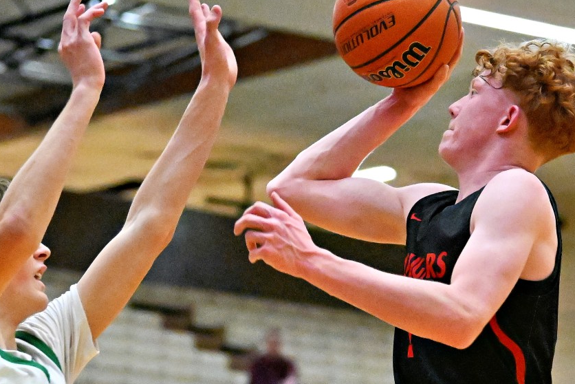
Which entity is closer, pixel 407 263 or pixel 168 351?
pixel 407 263

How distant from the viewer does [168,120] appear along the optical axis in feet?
74.7

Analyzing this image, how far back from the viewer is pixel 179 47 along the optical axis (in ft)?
61.4

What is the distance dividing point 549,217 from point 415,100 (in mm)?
1228

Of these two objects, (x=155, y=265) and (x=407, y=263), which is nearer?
(x=407, y=263)

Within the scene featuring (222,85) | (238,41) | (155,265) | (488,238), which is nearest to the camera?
(488,238)

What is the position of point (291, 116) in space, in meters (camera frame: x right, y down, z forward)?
(0.04, -0.86, 22.46)

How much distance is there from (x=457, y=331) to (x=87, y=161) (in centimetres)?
2309

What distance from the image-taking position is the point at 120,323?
26.7m

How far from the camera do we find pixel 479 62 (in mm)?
4555

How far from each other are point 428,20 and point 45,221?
1.55 meters

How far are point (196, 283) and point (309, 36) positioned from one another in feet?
31.3

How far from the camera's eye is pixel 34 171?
150 inches

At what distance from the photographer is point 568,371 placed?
28244mm

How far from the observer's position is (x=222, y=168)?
2721cm

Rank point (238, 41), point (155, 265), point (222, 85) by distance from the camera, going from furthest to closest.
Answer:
point (155, 265) → point (238, 41) → point (222, 85)

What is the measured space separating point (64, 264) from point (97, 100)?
19.5m

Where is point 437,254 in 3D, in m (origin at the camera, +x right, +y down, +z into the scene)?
(0.31, 0.13, 4.10)

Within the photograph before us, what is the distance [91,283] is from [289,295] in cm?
2318

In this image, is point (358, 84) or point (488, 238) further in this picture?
point (358, 84)

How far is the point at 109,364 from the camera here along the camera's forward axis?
24.7 m

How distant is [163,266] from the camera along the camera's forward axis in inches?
1011

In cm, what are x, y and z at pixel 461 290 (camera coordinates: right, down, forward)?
(32, 18, 361)
